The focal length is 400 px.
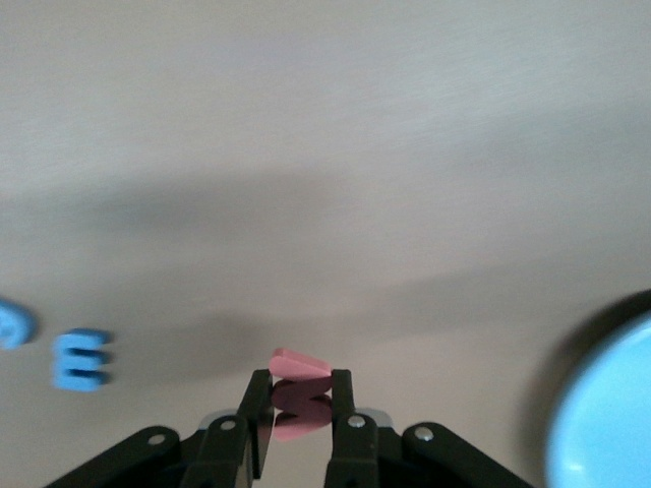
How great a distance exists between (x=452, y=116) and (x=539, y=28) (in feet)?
0.203

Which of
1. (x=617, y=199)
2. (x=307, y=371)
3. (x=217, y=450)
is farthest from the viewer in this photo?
(x=617, y=199)

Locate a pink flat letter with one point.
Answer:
(299, 363)

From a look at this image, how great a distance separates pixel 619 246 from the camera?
23.2 centimetres

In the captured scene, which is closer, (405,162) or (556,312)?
(405,162)

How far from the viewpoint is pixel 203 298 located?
23.0cm

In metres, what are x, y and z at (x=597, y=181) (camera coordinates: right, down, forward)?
(0.155, -0.037, 0.223)

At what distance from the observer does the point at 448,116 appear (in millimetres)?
212

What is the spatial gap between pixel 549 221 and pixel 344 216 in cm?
12.0

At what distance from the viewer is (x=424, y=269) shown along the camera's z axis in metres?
0.231

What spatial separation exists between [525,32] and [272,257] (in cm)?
18.1

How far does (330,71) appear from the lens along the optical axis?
0.204 metres

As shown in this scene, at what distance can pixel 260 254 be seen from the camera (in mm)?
225

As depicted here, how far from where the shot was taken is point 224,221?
22.0cm

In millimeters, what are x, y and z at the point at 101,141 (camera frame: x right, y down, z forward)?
(-121, -55, 208)

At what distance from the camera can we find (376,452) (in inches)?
4.00

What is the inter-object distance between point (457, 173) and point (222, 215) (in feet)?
0.436

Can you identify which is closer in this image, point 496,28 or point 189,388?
point 496,28
